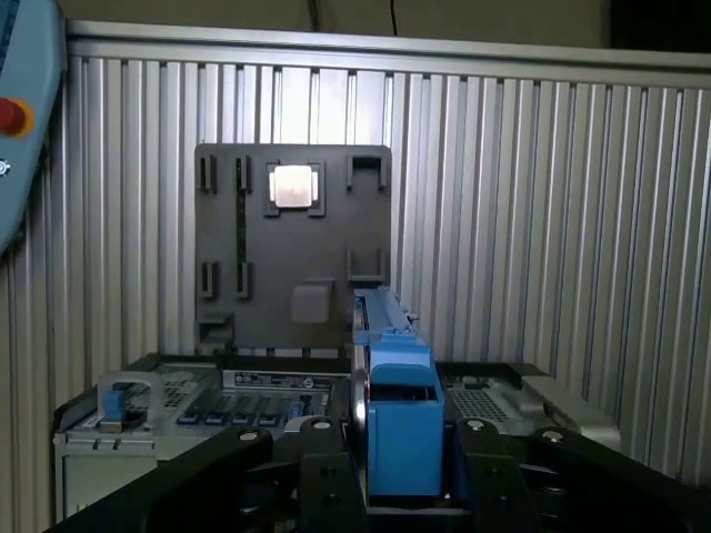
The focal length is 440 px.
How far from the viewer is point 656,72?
47.4 cm

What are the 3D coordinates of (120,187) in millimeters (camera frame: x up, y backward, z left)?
(90, -464, 251)

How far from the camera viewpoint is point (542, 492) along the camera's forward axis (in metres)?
0.106

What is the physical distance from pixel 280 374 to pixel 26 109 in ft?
1.176

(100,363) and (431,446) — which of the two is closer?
(431,446)

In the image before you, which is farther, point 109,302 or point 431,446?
point 109,302

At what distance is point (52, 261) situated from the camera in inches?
18.48

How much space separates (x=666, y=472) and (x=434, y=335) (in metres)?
0.325

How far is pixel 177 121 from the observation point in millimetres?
461

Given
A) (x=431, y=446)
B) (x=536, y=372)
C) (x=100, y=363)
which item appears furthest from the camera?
(x=100, y=363)

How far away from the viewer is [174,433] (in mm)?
317

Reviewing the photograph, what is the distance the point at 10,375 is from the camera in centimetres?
47.5

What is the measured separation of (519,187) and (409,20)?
0.973 m

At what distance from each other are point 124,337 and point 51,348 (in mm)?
82

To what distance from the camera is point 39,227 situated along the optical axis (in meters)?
0.465

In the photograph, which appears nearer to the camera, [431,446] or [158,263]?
[431,446]

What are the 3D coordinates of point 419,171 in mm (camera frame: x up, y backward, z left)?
(108, -471, -68)

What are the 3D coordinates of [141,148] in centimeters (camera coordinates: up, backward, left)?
(13.1, -46.2, 22.8)

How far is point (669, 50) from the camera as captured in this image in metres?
1.165

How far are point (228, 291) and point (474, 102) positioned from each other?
0.332 meters

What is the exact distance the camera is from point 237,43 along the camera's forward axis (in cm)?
45.8

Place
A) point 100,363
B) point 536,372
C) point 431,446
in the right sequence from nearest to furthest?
1. point 431,446
2. point 536,372
3. point 100,363

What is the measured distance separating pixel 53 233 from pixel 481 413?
0.469 metres
